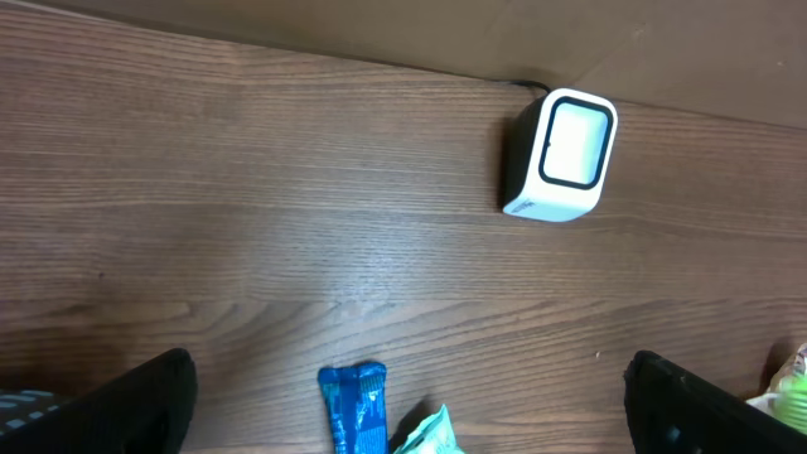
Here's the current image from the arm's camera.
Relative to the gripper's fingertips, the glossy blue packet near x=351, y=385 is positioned 0.050 meters to the left, 0.217 meters down and 0.197 meters forward.
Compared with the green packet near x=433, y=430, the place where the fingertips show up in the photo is higher.
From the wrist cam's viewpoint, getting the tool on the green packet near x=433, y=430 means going down.
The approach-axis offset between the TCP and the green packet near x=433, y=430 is 0.187 meters.
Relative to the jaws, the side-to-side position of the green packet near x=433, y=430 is 0.024 meters to the right.
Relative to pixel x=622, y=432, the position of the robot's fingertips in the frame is higher.
